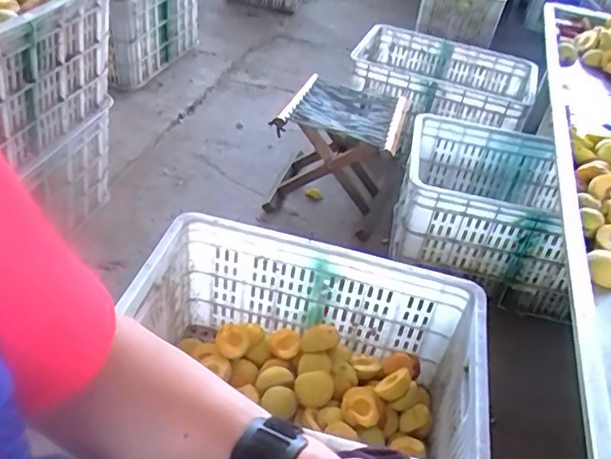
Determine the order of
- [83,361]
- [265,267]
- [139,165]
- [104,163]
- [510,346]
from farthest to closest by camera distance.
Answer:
[139,165]
[104,163]
[510,346]
[265,267]
[83,361]

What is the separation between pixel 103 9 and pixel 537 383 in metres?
1.12

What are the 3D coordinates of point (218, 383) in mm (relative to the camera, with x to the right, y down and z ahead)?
(-57, 101, 373)

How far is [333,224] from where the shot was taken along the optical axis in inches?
59.87

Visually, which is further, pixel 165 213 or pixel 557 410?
pixel 165 213

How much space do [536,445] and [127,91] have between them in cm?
147.9

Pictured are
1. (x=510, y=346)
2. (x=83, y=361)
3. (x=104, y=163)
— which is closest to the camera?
(x=83, y=361)

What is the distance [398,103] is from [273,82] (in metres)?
0.73

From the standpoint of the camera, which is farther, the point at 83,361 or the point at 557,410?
the point at 557,410

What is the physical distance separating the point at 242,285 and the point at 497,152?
2.473ft

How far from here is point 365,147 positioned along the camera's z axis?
1509mm

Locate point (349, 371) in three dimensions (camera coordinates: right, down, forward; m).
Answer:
(0.078, 0.251, 1.010)

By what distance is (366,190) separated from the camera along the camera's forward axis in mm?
1521

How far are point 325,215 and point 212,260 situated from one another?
542 mm

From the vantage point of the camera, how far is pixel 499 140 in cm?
139.9

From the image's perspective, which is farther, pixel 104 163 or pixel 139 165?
pixel 139 165

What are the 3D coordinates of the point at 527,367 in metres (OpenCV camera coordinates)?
(0.450, 0.279, 1.153)

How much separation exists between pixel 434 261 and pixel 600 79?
63.4cm

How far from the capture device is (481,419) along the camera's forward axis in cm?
74.9

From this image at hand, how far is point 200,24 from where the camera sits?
2.54 metres

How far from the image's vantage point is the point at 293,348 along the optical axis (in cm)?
102.6

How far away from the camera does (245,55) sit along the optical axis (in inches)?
94.15

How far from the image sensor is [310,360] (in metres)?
1.01
